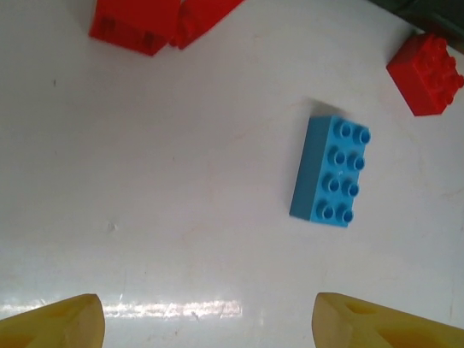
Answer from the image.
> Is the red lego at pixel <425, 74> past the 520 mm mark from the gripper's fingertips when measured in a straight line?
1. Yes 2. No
2. No
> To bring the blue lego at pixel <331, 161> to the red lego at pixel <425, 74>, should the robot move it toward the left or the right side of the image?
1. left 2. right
2. right
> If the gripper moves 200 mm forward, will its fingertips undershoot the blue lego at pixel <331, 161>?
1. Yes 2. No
2. No
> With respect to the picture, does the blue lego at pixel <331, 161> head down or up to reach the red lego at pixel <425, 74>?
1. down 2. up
2. up
